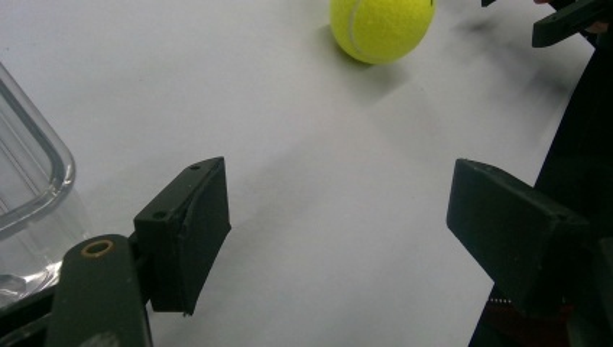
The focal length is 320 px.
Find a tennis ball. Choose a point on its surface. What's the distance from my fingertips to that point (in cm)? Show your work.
Where the fingertips would meet: pixel (334, 179), depth ≈ 11.2 cm
Tennis ball: pixel (379, 26), depth ≈ 18.1 cm
Ahead = object depth - fingertip depth = 18.1 - 11.2 = 6.9 cm
Right of the fingertips ≈ 3.2 cm
Down from the fingertips ≈ -8.7 cm
Distance = √(ahead² + right² + down²) = √(6.9² + 3.2² + (-8.7)²) = 11.6 cm
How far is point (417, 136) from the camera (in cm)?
21.7
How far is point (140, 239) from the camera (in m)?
0.066
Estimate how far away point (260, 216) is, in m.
0.150
